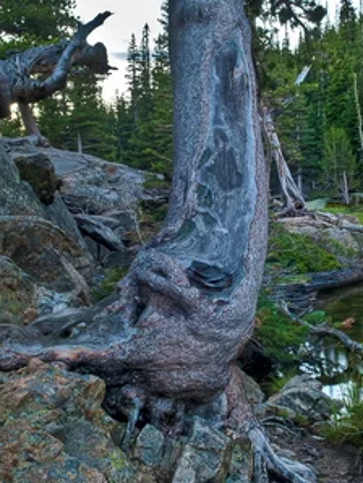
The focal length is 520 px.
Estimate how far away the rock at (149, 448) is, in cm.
301.0
